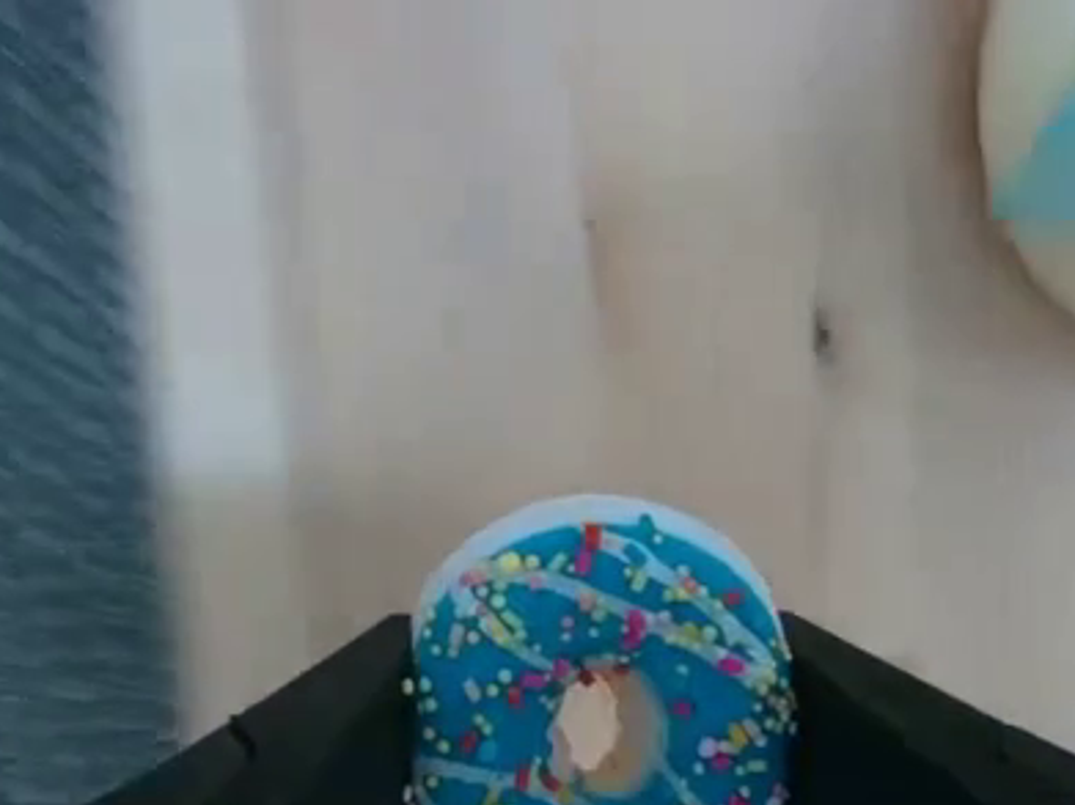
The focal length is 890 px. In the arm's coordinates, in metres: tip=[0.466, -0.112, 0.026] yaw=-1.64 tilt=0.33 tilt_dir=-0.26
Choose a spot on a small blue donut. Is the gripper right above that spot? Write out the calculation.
Small blue donut: at (597, 594)
Where the gripper would land: (597, 658)
Error right in the image ≈ -0.004 m
Error up in the image ≈ 0.011 m
Image right, in the arm's axes = (cos(yaw), sin(yaw)) = (cos(-1.64), sin(-1.64)) = (-0.069, -0.998)
Image up, in the arm's axes = (-sin(yaw), cos(yaw)) = (0.998, -0.069)
Move = error right × image right + error up × image up = -0.004 × (-0.069, -0.998) + 0.011 × (0.998, -0.069) = (0.011, 0.003) m
New position = tip + move = (0.466, -0.112) + (0.011, 0.003) = (0.477, -0.109) m
Distance to move = √(0.011² + 0.003²) = 0.011 m
Lined up (within 0.02 m)? 0.011 < 0.02, so yes
